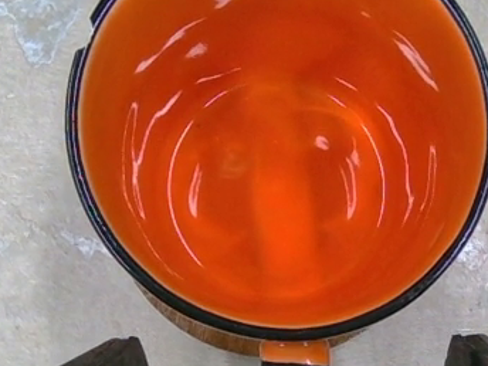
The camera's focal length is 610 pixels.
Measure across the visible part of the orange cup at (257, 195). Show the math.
Real size: about 8.5 cm
Opposite edges: (137, 280), (477, 41)
Size in the image = sqrt((477 - 137)^2 + (280 - 41)^2) = 416 px
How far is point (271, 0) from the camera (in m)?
0.146
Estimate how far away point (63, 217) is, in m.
0.206
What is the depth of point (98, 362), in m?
0.123
